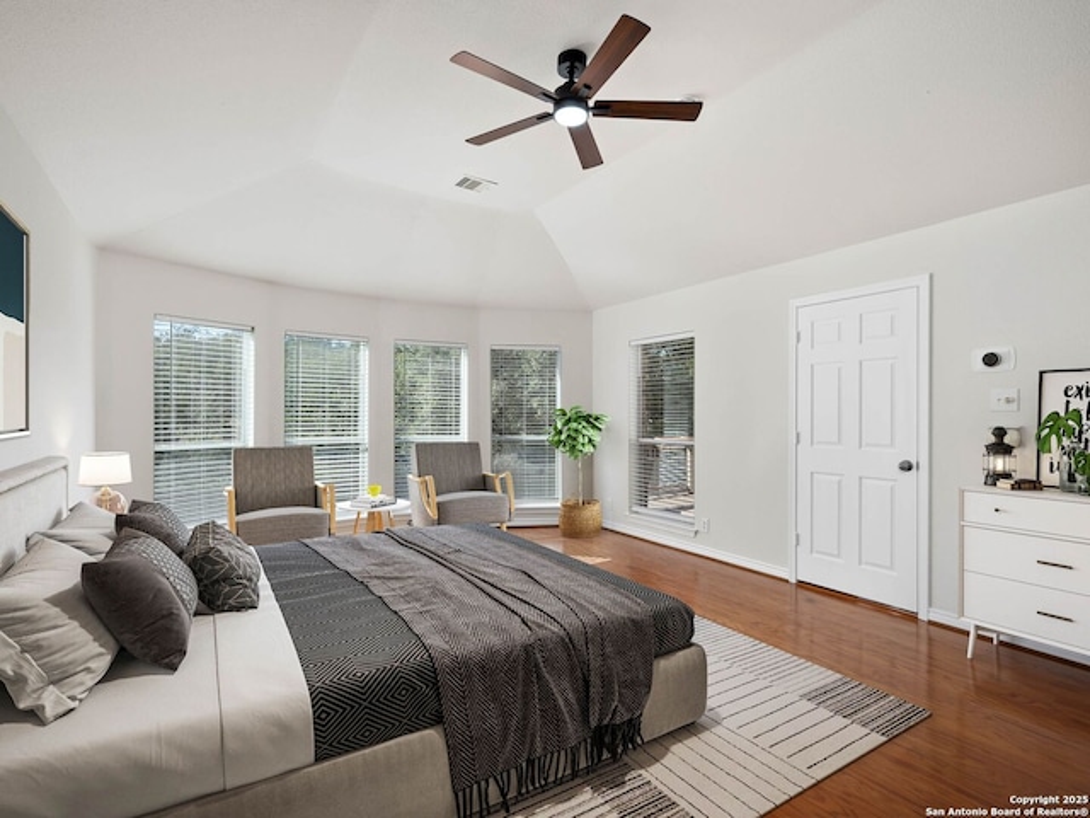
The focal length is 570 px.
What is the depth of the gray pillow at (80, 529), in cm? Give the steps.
Opposite edges: (36, 532), (101, 556)
True size ≈ 30.4 cm
Size in the image = √((101 - 36)² + (556 - 532)²) = 69 px
Depth = focal length × true size / size in the image = 570 × 30.4 / 69 = 251.1 cm
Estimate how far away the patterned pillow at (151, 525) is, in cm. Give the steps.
Opposite edges: (116, 516), (188, 541)
True size ≈ 33.2 cm
Size in the image = √((188 - 116)² + (541 - 516)²) = 76 px
Depth = focal length × true size / size in the image = 570 × 33.2 / 76 = 249.0 cm
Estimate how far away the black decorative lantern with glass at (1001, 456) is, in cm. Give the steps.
Opposite edges: (995, 426), (995, 485)
True size ≈ 33.8 cm
Size in the image = 485 - 426 = 59 px
Depth = focal length × true size / size in the image = 570 × 33.8 / 59 = 326.5 cm
